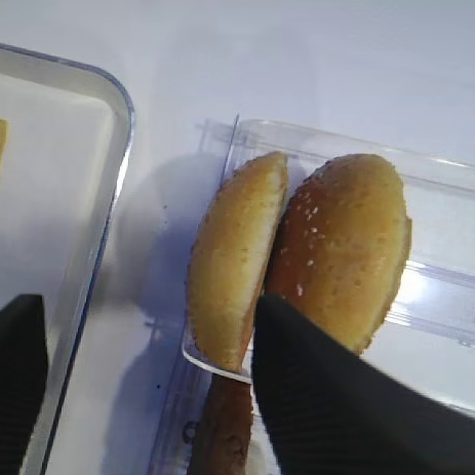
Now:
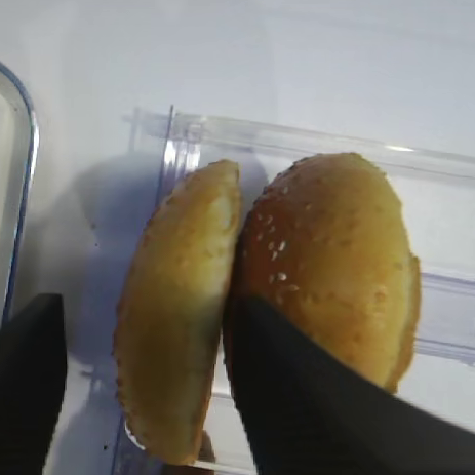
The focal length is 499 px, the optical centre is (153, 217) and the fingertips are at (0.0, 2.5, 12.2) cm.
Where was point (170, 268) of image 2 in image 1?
[236, 212]
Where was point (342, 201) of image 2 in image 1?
[360, 179]
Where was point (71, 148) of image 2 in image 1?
[153, 146]
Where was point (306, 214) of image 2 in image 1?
[334, 188]
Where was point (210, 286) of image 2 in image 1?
[264, 225]
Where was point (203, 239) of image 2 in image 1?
[260, 195]
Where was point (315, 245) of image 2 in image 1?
[338, 208]
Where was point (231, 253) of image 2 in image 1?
[279, 208]
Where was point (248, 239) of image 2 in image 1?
[290, 211]
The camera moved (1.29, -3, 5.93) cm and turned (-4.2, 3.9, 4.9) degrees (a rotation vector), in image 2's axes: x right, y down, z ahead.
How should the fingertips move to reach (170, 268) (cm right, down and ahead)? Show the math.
In image 1: (236, 212)
Lens distortion: small
Corrected for the turn = (236, 212) rotated by (4.2, -3.9, -4.9) degrees = (199, 170)
Disparity in y = 170 - 268 = -98 px
Pixels from centre = 170 - 217 = -47 px
Depth = (focal length * move down - pixels from centre * move ahead) / disparity = (499 * (-3) - (-47) * 5.93) / (-98) = (-1497 - (-278.71)) / (-98) = -1218.29 / (-98) = 12.4 cm
Right of the camera = (x - centre x) * depth / focal length = (170 - 153) * 12.4 / 499 = 0.4 cm
Down from the camera = (y - centre y) * depth / focal length = (268 - 217) * 12.4 / 499 = 1.3 cm
From the fingertips = (right, down, depth) - fingertips = (0.4, 1.3, 12.4) - (0.0, 2.5, 12.2) = (0.4, -1.2, 0.2) cm
Would the fingertips close on that exact spot? maybe
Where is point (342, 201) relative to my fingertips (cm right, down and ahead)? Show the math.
In image 1: (360, 179)
Lens distortion: small
Corrected for the turn = (360, 179) rotated by (4.2, -3.9, -4.9) degrees = (318, 127)
Disparity in y = 127 - 201 = -74 px
Pixels from centre = 127 - 217 = -90 px
Depth = (focal length * move down - pixels from centre * move ahead) / disparity = (499 * (-3) - (-90) * 5.93) / (-74) = (-1497 - (-533.7)) / (-74) = -963.3 / (-74) = 13.0 cm
Right of the camera = (x - centre x) * depth / focal length = (342 - 153) * 13.0 / 499 = 4.9 cm
Down from the camera = (y - centre y) * depth / focal length = (201 - 217) * 13.0 / 499 = -0.4 cm
From the fingertips = (right, down, depth) - fingertips = (4.9, -0.4, 13.0) - (0.0, 2.5, 12.2) = (4.9, -2.9, 0.8) cm
Would the fingertips close on that exact spot? no
